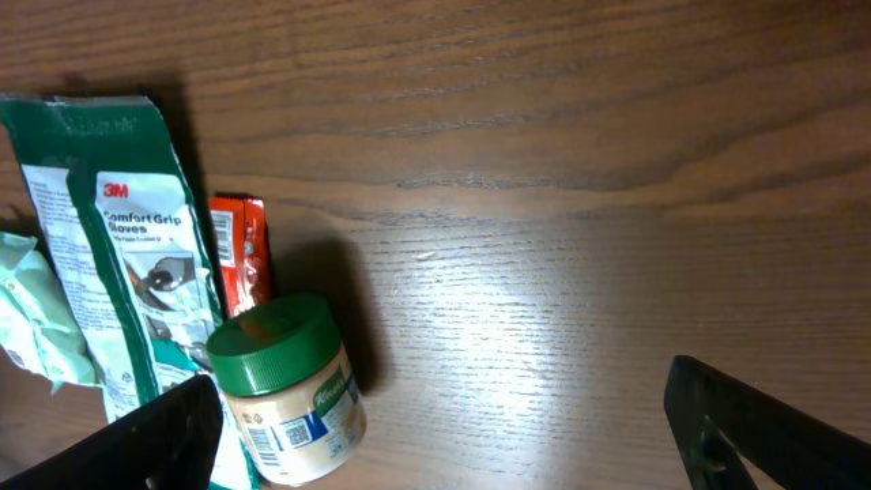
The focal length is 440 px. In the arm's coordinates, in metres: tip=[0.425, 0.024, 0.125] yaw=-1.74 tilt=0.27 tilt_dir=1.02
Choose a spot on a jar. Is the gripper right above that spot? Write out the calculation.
Jar: at (276, 349)
Going straight down, the gripper lands at: (500, 228)
Offset right in the picture ≈ -0.099 m
Offset up in the picture ≈ -0.052 m
Picture right, in the arm's axes = (cos(yaw), sin(yaw)) = (cos(-1.74), sin(-1.74)) = (-0.168, -0.986)
Picture up, in the arm's axes = (-sin(yaw), cos(yaw)) = (0.986, -0.168)
Move = offset right * picture right + offset up * picture up = -0.099 * (-0.168, -0.986) + (-0.052) * (0.986, -0.168) = (-0.035, 0.106) m
Goal = tip + move = (0.425, 0.024) + (-0.035, 0.106) = (0.390, 0.130) m
Distance to move = sqrt((-0.035)^2 + 0.106^2) = 0.112 m
Lined up (within 0.02 m)? 0.112 >= 0.02, so no
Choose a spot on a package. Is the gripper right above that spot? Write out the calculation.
Package: at (237, 211)
Going straight down, the gripper lands at: (500, 228)
Offset right in the picture ≈ -0.150 m
Offset up in the picture ≈ 0.000 m
Picture right, in the arm's axes = (cos(yaw), sin(yaw)) = (cos(-1.74), sin(-1.74)) = (-0.168, -0.986)
Picture up, in the arm's axes = (-sin(yaw), cos(yaw)) = (0.986, -0.168)
Move = offset right * picture right + offset up * picture up = -0.150 * (-0.168, -0.986) + 0.000 * (0.986, -0.168) = (0.025, 0.148) m
Goal = tip + move = (0.425, 0.024) + (0.025, 0.148) = (0.450, 0.172) m
Distance to move = sqrt(0.025^2 + 0.148^2) = 0.150 m
Lined up (within 0.02 m)? 0.150 >= 0.02, so no
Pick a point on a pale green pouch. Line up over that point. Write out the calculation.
Pale green pouch: at (41, 334)
Going straight down, the gripper lands at: (500, 228)
Offset right in the picture ≈ -0.314 m
Offset up in the picture ≈ -0.096 m
Picture right, in the arm's axes = (cos(yaw), sin(yaw)) = (cos(-1.74), sin(-1.74)) = (-0.168, -0.986)
Picture up, in the arm's axes = (-sin(yaw), cos(yaw)) = (0.986, -0.168)
Move = offset right * picture right + offset up * picture up = -0.314 * (-0.168, -0.986) + (-0.096) * (0.986, -0.168) = (-0.042, 0.326) m
Goal = tip + move = (0.425, 0.024) + (-0.042, 0.326) = (0.383, 0.350) m
Distance to move = sqrt((-0.042)^2 + 0.326^2) = 0.329 m
Lined up before moving (within 0.02 m)? 0.329 >= 0.02, so no
